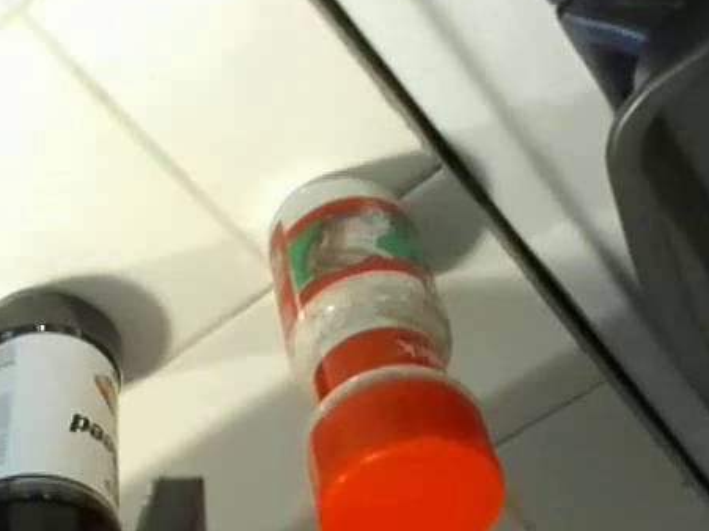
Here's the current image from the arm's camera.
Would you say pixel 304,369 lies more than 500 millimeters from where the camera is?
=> No
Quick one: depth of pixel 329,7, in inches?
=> 12.5 inches
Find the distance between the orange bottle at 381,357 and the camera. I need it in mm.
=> 272 millimeters
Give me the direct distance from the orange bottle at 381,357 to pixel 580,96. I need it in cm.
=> 12.3 centimeters
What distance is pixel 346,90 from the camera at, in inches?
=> 12.9 inches
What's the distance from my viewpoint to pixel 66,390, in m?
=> 0.294 meters
